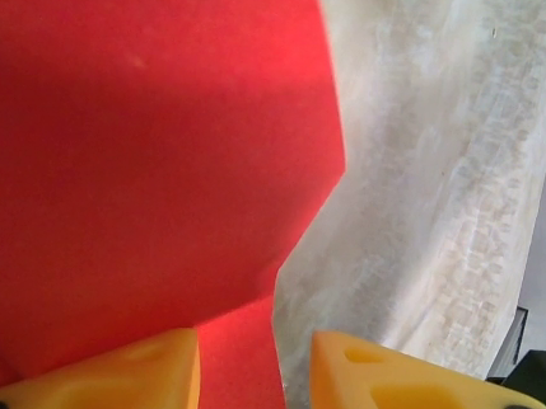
1. Give the pixel coordinates of the paper. If it isn't there, say none.
<82, 89>
